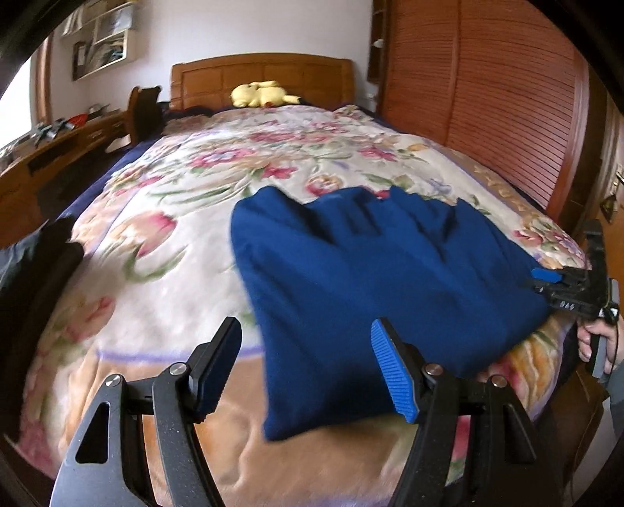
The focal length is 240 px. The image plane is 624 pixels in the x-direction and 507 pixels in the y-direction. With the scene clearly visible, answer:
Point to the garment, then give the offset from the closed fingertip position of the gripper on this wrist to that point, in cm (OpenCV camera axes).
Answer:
[371, 281], offset (6.8, -1.5, 11.0)

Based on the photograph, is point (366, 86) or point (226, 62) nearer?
point (226, 62)

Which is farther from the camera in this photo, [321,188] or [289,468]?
[321,188]

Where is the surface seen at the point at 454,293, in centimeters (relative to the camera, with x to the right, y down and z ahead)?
(16.9, 3.5, 23.2)

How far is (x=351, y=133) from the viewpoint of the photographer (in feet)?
3.08

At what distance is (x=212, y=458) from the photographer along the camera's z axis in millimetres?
115

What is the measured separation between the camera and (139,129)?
0.88 m

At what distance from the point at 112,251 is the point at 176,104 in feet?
5.35

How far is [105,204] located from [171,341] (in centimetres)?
48.8

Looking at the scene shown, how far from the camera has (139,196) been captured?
0.45 meters

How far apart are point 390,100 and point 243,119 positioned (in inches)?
37.87

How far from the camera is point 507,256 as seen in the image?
0.29m

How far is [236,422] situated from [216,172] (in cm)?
55.2

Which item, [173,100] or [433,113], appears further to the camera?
[173,100]

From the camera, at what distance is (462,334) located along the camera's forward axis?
18.5cm

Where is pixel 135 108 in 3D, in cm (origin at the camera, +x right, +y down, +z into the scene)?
(-82.3, -74.8, 76.7)

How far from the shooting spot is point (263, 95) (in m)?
1.29

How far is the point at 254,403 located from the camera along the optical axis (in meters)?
0.15
